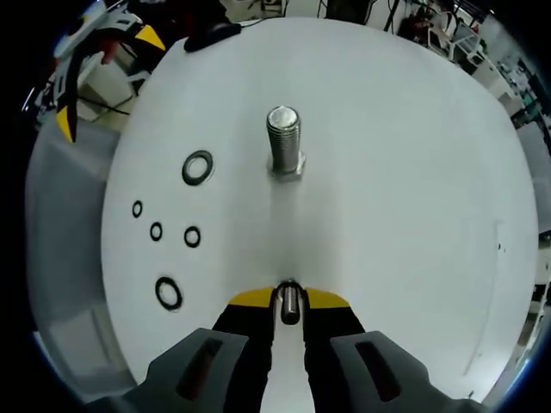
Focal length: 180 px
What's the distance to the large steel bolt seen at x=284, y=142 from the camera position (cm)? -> 9.7 cm
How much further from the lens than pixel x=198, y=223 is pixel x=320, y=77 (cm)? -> 2.4 cm
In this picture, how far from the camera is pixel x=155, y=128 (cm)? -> 17.0 cm
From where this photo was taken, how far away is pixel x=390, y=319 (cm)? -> 12.1 cm
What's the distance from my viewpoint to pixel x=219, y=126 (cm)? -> 16.2 cm
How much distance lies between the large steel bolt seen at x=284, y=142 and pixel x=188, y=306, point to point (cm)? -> 15.6 cm
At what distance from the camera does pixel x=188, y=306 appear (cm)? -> 13.3 cm
